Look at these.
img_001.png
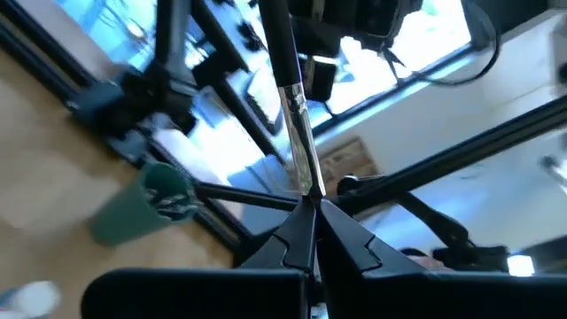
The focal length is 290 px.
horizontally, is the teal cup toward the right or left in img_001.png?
Left.
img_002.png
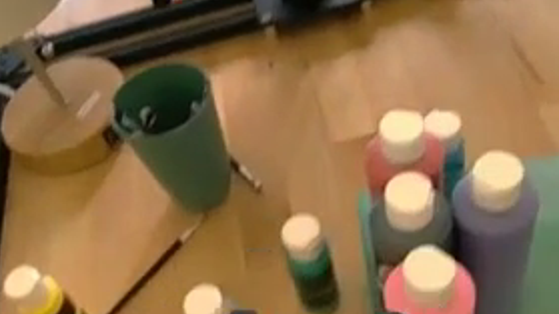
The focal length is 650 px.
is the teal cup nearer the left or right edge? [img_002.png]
Left.
